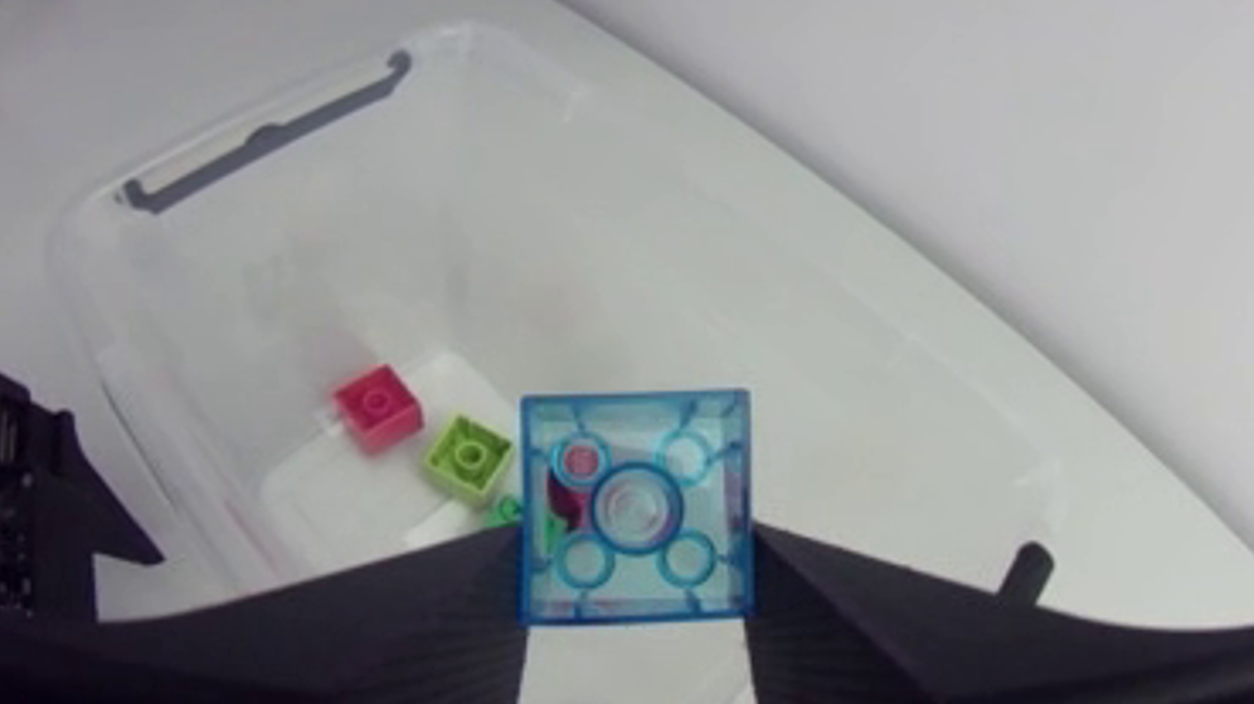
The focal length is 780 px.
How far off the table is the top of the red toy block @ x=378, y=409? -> 25 millimeters
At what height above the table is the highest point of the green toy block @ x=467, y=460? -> 25 millimeters
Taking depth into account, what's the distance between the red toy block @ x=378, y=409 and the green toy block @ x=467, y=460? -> 48 millimeters
